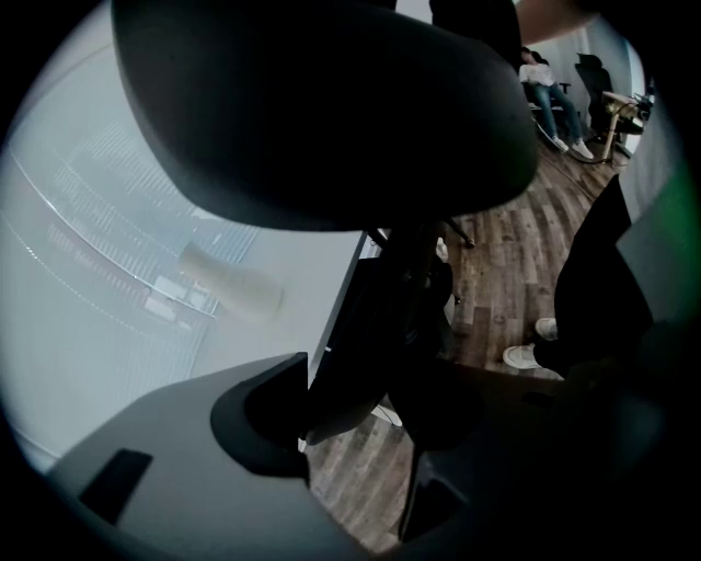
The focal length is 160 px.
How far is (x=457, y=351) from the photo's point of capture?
0.788m

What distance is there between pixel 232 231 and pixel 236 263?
0.138 m

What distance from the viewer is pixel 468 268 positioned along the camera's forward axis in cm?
95.7

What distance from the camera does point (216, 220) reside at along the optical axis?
0.550 meters

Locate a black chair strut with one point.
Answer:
(414, 258)

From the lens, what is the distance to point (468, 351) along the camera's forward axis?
75.5 centimetres

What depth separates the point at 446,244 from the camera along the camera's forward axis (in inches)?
44.23

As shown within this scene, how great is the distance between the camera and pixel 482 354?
70.2 centimetres

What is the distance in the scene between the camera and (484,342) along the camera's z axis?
724mm

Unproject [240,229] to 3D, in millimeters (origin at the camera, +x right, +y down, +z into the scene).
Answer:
(-478, -215, 632)

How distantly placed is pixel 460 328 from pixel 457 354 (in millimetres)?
153

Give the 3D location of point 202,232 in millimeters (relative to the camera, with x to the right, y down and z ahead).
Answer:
(-584, -181, 513)

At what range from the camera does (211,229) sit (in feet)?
1.773
